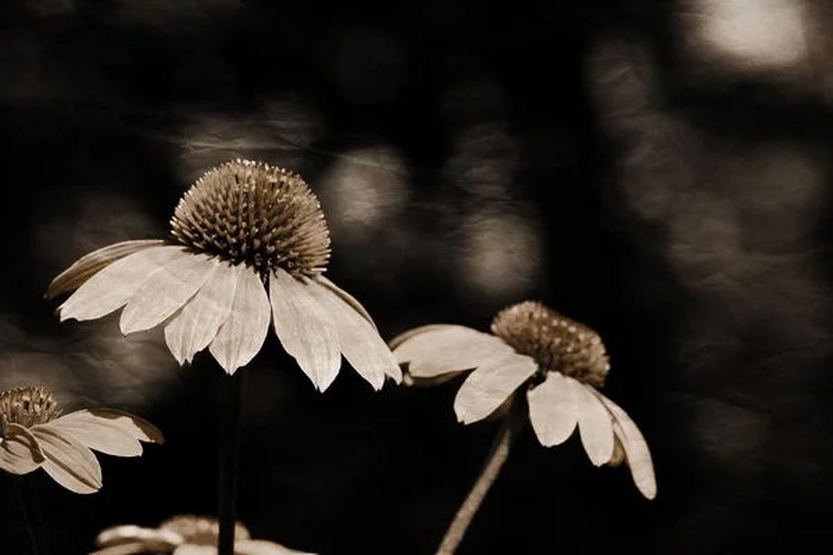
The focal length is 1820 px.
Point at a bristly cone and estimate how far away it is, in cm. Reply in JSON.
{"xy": [254, 219], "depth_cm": 41.0}
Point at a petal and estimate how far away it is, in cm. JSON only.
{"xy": [117, 283], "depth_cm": 38.4}
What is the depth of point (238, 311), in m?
0.380
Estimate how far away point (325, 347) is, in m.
0.388
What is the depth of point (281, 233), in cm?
41.1
